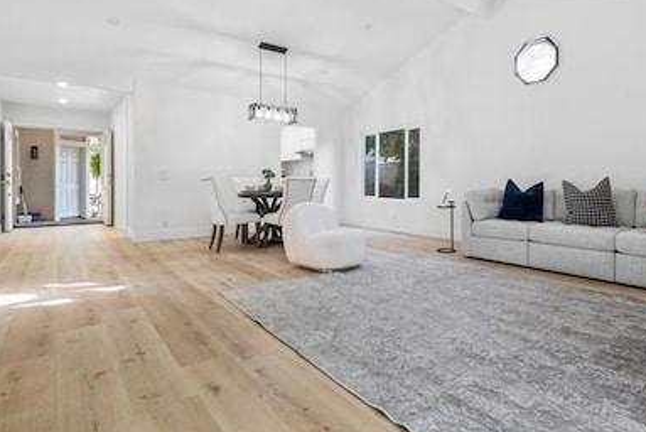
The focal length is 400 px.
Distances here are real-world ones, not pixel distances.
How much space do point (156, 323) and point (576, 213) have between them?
3842mm

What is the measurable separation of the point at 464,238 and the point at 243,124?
179 inches

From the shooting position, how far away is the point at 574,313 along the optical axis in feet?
8.22

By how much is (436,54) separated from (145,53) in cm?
414

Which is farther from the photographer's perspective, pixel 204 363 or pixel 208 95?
pixel 208 95

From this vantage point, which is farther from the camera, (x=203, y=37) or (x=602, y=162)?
(x=203, y=37)

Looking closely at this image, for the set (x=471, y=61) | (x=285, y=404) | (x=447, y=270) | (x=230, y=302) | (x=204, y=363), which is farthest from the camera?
(x=471, y=61)

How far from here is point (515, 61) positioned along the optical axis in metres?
4.75

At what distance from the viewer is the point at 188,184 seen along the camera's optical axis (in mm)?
7003

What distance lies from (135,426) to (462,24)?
18.9 feet

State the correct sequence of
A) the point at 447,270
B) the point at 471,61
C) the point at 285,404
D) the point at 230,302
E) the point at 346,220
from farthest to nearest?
1. the point at 346,220
2. the point at 471,61
3. the point at 447,270
4. the point at 230,302
5. the point at 285,404

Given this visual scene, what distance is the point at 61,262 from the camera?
519 centimetres

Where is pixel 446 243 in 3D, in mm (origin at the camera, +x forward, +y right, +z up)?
(5642, 1850, -389)

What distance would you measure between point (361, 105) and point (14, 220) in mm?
6887

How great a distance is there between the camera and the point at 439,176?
5955mm

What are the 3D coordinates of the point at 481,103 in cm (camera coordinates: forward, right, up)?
(522, 227, 160)

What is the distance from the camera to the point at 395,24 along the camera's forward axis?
5.35 metres

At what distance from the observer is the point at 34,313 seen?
327cm

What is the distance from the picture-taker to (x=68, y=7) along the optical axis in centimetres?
495

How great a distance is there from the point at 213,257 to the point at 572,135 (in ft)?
14.8

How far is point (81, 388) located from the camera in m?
2.08

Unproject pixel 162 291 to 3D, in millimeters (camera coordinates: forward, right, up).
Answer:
(3675, -1238, -589)

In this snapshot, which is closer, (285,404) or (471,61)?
(285,404)
